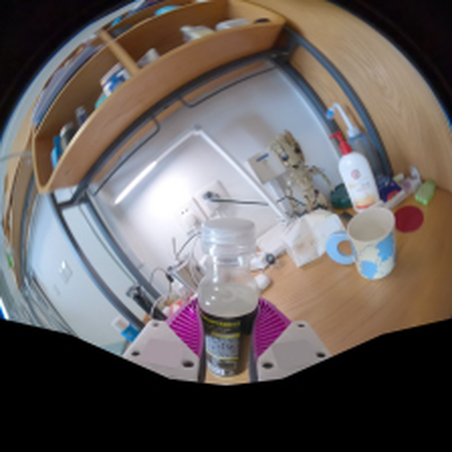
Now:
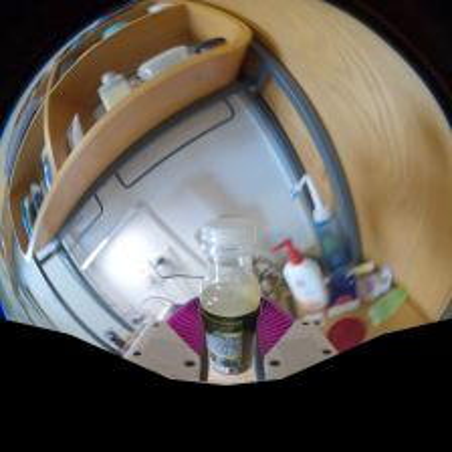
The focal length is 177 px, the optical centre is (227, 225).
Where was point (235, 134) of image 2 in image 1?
[272, 87]
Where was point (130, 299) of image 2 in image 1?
[163, 254]
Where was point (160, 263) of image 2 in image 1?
[207, 198]
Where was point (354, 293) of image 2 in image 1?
[398, 187]
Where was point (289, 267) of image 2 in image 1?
[343, 160]
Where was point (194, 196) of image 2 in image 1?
[243, 131]
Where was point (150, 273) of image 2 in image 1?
[193, 212]
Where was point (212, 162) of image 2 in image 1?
[257, 105]
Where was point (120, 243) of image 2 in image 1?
[161, 181]
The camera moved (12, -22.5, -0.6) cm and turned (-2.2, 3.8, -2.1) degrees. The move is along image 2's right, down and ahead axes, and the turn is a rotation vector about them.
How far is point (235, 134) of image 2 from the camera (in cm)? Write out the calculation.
Match in image 1: (272, 87)
Lens distortion: too large to triangulate
Estimated depth ≈ 44.2 cm
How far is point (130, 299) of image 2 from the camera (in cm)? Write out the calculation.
Match in image 1: (163, 254)
Lens distortion: too large to triangulate
Estimated depth ≈ 57.4 cm
